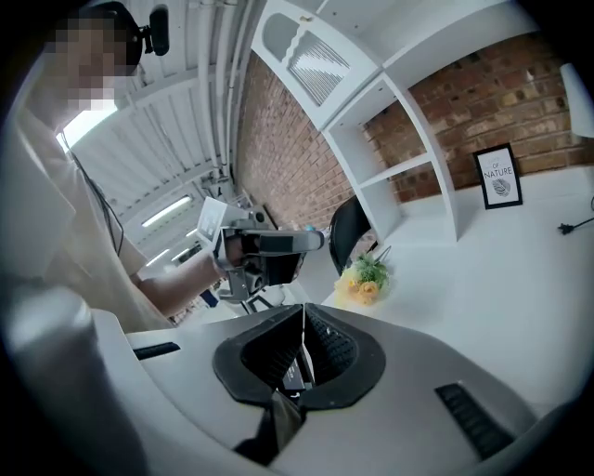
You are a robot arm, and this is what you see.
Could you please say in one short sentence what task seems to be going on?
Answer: A person seems to be using a hand-held gripper device at a white desk.
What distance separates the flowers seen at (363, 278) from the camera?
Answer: Seen from the camera, the flowers seen at (363, 278) lie at a depth of 33 cm.
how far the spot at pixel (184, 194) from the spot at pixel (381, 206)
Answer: The segment joining the spot at pixel (184, 194) and the spot at pixel (381, 206) has a length of 417 cm.
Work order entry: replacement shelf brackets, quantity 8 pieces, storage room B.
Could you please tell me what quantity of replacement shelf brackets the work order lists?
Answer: 8 pieces
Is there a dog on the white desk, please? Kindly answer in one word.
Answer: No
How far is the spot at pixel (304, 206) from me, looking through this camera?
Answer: The spot at pixel (304, 206) sits 142 cm from the camera.
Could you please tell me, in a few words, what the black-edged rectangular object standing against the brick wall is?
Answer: A framed print
